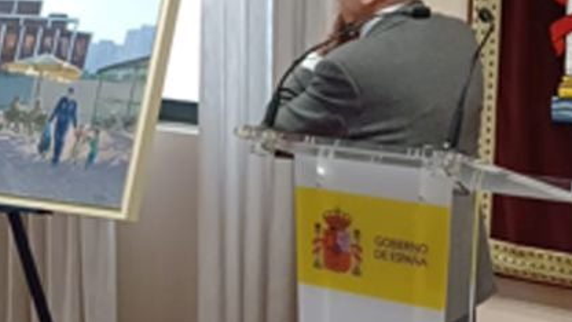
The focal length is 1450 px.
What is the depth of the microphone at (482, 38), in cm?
268.9
